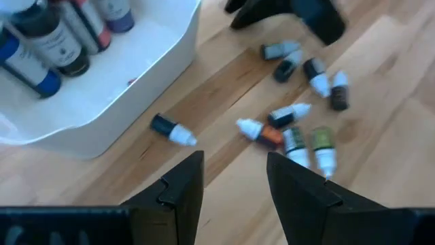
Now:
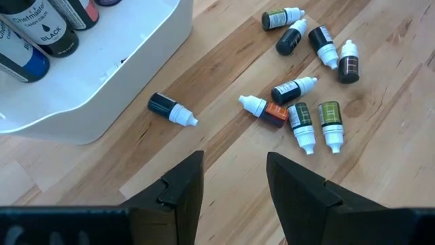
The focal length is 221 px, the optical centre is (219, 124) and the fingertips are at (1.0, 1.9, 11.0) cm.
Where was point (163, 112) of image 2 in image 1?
[164, 132]
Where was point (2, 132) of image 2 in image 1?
[15, 143]
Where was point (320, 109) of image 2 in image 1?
[313, 134]
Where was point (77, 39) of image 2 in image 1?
[89, 61]
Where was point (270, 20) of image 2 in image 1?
[267, 51]
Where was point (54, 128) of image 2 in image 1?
[62, 143]
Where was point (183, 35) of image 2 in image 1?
[186, 62]
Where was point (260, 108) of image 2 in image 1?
[257, 131]
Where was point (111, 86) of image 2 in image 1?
[118, 106]
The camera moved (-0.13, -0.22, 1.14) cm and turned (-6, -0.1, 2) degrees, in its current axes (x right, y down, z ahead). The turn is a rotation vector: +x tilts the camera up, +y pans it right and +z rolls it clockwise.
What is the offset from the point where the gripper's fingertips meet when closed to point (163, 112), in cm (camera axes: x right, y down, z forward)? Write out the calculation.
Match in image 1: (164, 132)
Lens distortion: small
With the camera's turn undone = (164, 132) rotated by (6, 0.1, -2) degrees = (164, 111)
Shift in x = 164 - 163 = 1 px, too small to triangulate
Estimated depth ≈ 21.0 cm
Right of the camera = (x - centre x) * depth / focal length = (163 - 219) * 21.0 / 221 = -5.3 cm
Down from the camera = (y - centre y) * depth / focal length = (112 - 124) * 21.0 / 221 = -1.1 cm
From the fingertips = (right, down, depth) - fingertips = (-5.3, -1.1, 21.0) - (1.0, 1.9, 11.0) = (-6.3, -3.0, 10.0) cm
Between the fingers? no
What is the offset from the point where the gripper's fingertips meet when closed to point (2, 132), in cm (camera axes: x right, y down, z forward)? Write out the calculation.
Match in image 1: (15, 143)
Lens distortion: small
With the camera's turn undone = (15, 143) rotated by (6, 0.1, -2) degrees = (17, 127)
Shift in x = 17 - 2 = 15 px
Pixels from centre = 17 - 219 = -202 px
Depth = (focal length * move right - pixels from centre * move ahead) / shift = (221 * (-0.13) - (-202) * 1.14) / 15 = (-28.73 - (-230.28)) / 15 = 201.55 / 15 = 13.4 cm
Right of the camera = (x - centre x) * depth / focal length = (2 - 219) * 13.4 / 221 = -13.2 cm
Down from the camera = (y - centre y) * depth / focal length = (132 - 124) * 13.4 / 221 = 0.5 cm
From the fingertips = (right, down, depth) - fingertips = (-13.2, 0.5, 13.4) - (1.0, 1.9, 11.0) = (-14.2, -1.4, 2.4) cm
Between the fingers? no
